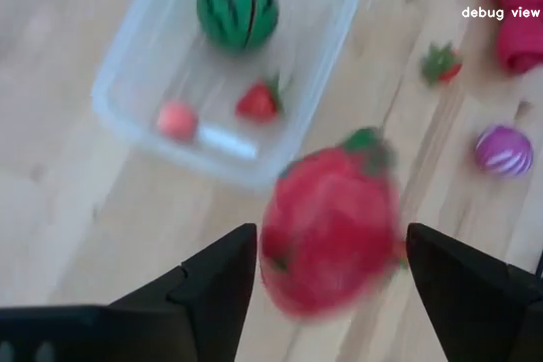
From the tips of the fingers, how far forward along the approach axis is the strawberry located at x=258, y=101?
16.8 centimetres ahead.

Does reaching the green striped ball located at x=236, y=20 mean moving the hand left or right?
I'm going with left.

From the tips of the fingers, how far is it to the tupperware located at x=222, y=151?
It measures 19.2 centimetres.

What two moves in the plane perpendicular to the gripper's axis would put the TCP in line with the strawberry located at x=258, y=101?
4.8 centimetres to the left and 2.9 centimetres up in the gripper frame.

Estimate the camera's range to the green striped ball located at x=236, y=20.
I'd say 23.3 centimetres.

